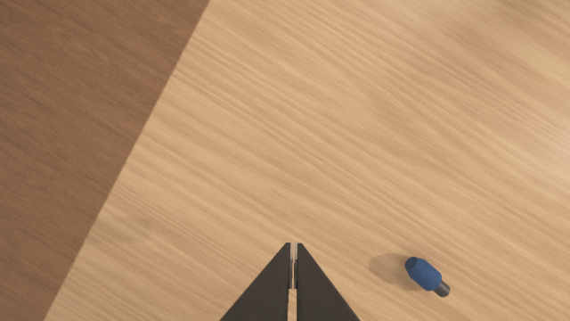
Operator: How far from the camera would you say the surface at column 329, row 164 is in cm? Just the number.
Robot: 20.4
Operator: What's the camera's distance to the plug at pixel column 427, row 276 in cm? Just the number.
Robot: 19.2
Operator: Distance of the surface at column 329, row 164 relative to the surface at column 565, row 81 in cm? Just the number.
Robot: 17.2
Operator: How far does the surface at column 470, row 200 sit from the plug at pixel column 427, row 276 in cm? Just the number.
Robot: 6.6
